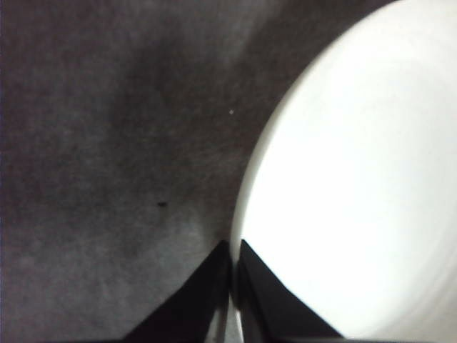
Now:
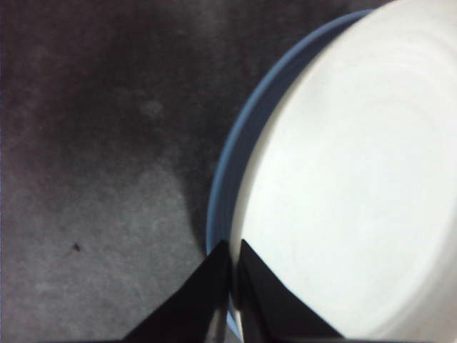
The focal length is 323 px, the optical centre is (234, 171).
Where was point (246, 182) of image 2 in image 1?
moved
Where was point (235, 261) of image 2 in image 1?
on the gripper
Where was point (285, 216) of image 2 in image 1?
out of view
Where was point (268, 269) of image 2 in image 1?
on the gripper
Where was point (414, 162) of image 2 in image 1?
out of view
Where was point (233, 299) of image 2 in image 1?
on the gripper
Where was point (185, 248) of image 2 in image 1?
out of view
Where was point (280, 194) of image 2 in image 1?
out of view
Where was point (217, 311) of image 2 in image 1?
on the gripper
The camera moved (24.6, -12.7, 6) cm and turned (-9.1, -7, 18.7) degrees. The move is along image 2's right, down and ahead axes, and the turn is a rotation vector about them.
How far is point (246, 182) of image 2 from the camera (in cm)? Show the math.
Match in image 1: it moved, so can't triangulate
Estimated depth ≈ 11.1 cm
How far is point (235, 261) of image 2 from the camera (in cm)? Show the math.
Match in image 1: it moves with the camera, so can't triangulate
Estimated depth ≈ 10.5 cm
